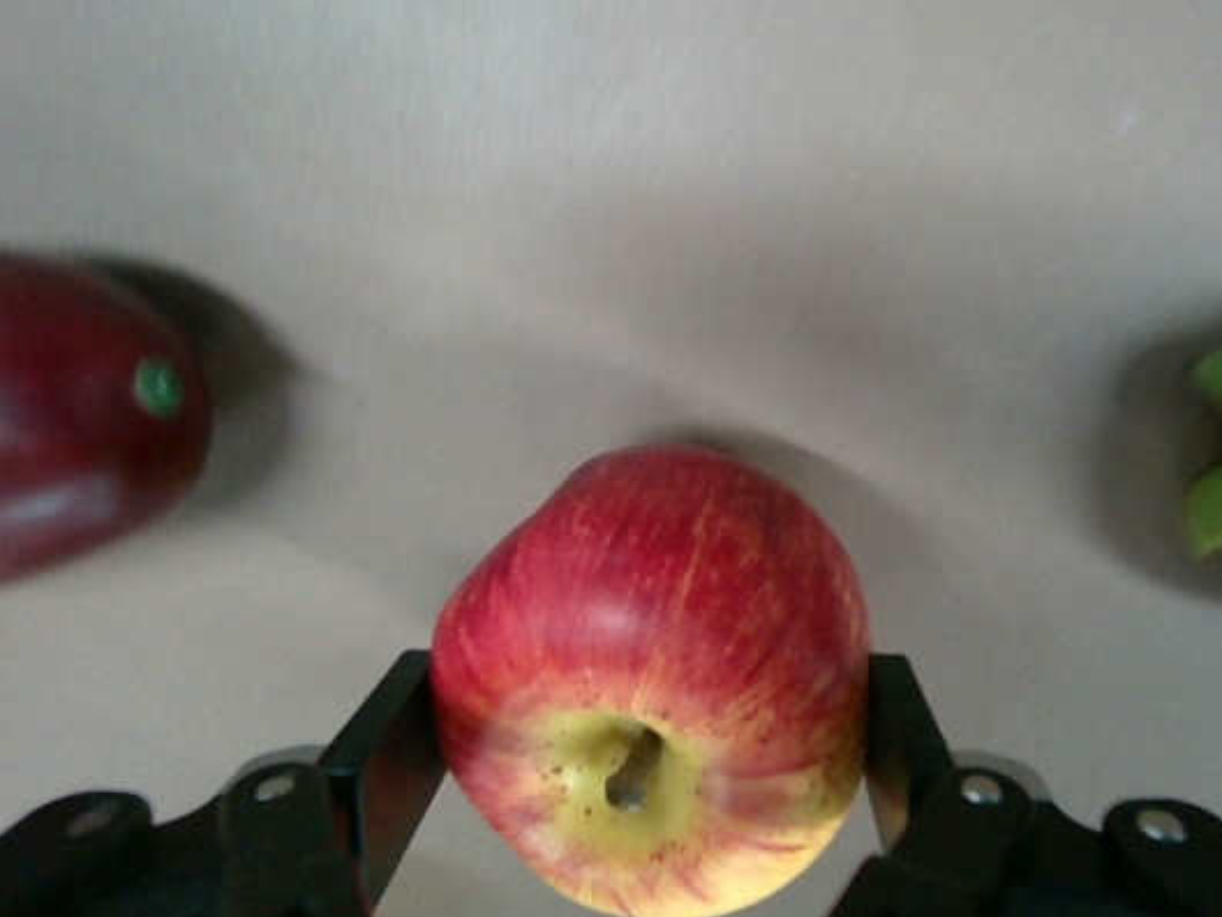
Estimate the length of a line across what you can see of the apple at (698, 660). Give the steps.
Physical size ~ 6.9 cm
Endpoints: (513, 845), (829, 530)
Apparent size = sqrt((829 - 513)**2 + (845 - 530)**2) = 446 px
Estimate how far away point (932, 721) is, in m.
0.131
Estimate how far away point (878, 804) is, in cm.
13.7
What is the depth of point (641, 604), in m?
0.124
